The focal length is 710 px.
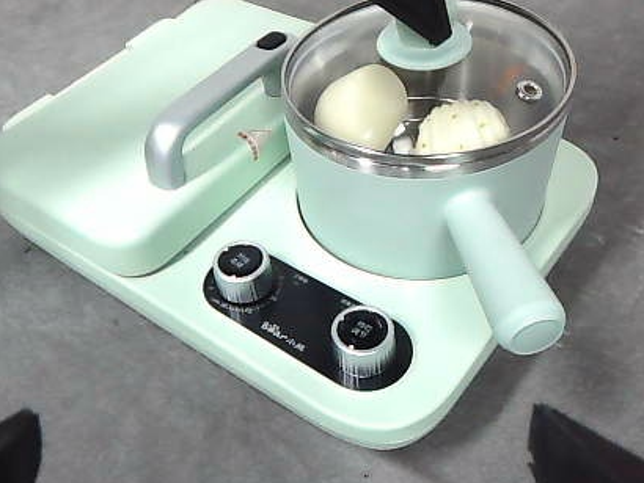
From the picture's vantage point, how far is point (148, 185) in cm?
43.2

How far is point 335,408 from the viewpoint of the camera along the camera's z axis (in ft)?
1.177

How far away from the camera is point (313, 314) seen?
397 millimetres

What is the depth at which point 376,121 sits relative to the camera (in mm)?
422

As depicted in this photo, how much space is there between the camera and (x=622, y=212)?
1.670ft

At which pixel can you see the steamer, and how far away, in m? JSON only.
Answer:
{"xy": [421, 187], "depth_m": 0.356}

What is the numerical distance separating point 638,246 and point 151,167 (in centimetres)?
32.3

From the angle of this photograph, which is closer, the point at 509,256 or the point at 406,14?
the point at 509,256

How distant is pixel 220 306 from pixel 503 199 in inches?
6.54

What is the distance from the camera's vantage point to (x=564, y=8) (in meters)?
0.695

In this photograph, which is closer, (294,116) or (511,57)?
(294,116)

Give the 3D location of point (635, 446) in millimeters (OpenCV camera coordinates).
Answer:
(169, 111, 391)

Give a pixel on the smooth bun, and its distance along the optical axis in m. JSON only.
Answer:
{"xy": [362, 104], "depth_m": 0.422}

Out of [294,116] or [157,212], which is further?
[157,212]

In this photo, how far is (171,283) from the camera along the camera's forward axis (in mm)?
422

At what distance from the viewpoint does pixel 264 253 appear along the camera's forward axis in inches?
15.97

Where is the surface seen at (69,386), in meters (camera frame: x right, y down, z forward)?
(-0.160, 0.093, 0.441)

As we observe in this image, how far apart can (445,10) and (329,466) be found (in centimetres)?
25.2

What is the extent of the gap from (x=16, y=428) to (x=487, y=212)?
0.920 feet
